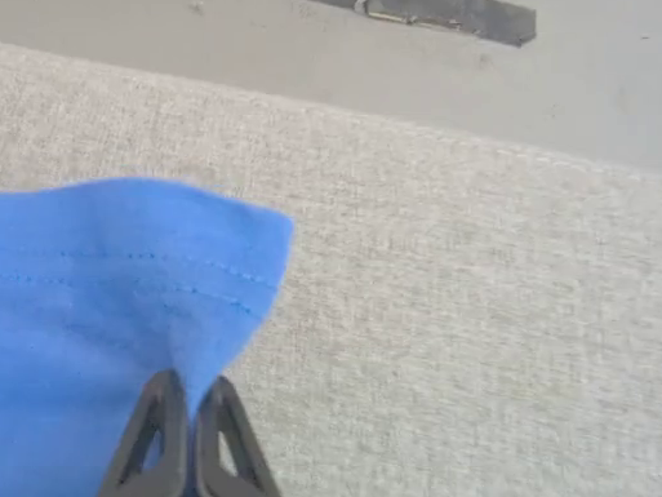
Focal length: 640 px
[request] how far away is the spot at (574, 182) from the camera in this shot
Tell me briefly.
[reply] I'd say 9.3 inches.
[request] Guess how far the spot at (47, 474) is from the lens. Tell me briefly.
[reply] 4.9 inches or so.
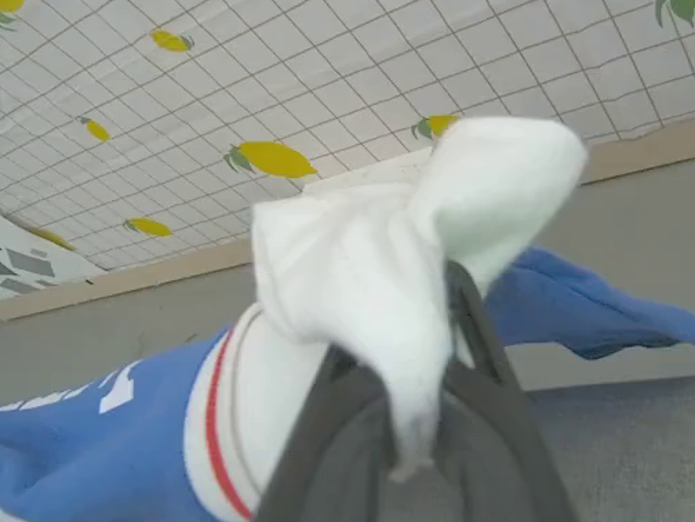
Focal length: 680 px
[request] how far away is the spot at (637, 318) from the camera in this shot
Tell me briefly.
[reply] I'd say 7.3 inches.
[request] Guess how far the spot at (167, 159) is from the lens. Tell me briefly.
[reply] 39.2 inches or so.
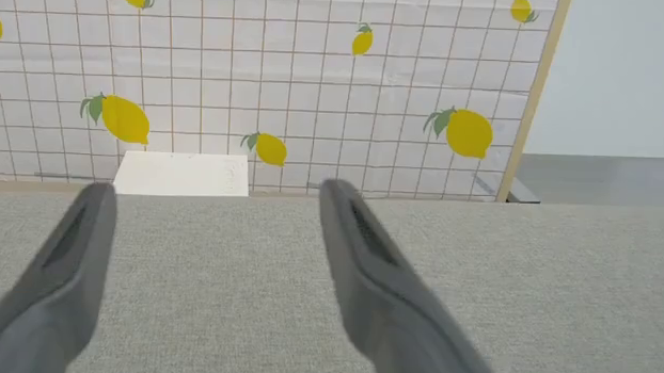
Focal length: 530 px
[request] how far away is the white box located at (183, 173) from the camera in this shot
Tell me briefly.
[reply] I'd say 33.1 inches.
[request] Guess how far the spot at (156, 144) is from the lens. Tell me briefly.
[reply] 34.9 inches or so.
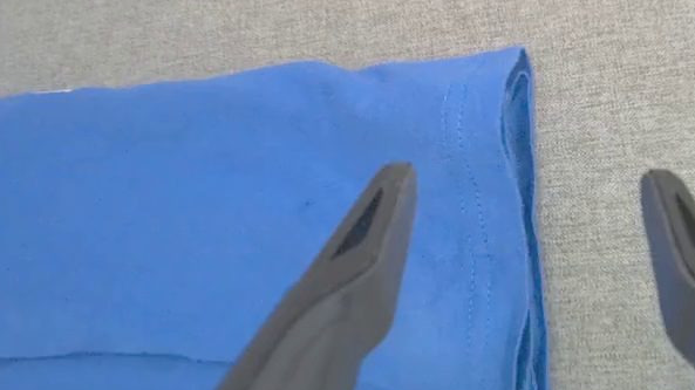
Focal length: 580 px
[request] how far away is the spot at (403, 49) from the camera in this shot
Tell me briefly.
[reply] I'd say 7.9 inches.
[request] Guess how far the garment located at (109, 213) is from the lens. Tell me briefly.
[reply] 9.4 inches or so.
